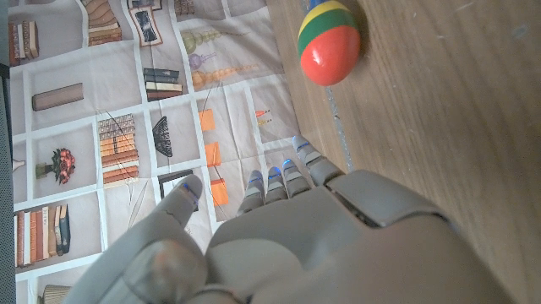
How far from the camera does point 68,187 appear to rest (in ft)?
1.71

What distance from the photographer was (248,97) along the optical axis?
538mm

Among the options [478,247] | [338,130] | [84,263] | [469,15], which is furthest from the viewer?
[84,263]

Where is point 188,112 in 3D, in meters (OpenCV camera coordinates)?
(-0.222, -0.114, 0.538)

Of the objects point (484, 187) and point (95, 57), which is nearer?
point (484, 187)

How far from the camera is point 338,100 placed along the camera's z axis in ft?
0.83

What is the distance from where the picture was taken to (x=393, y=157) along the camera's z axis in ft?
0.56

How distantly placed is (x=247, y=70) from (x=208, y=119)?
171 mm

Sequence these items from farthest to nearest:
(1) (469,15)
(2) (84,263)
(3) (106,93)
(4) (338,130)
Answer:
(3) (106,93) → (2) (84,263) → (4) (338,130) → (1) (469,15)

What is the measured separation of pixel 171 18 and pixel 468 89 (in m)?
0.71

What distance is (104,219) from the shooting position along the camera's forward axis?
50.3 centimetres

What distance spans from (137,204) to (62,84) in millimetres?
418

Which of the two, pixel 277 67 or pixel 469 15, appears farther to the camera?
pixel 277 67

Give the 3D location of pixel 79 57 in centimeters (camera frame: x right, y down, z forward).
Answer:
(-56.9, -27.8, 57.6)

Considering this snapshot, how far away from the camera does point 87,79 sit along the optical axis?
564 millimetres

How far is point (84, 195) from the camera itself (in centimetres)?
51.5

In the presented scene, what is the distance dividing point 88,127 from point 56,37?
0.31 m

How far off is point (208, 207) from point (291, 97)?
35.8 centimetres

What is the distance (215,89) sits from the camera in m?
0.55

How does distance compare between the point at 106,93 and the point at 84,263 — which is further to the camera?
the point at 106,93

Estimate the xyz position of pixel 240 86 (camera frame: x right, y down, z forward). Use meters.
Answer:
(-0.074, -0.184, 0.542)

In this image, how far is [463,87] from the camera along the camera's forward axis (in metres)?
0.10

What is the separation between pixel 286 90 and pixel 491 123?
0.48 m
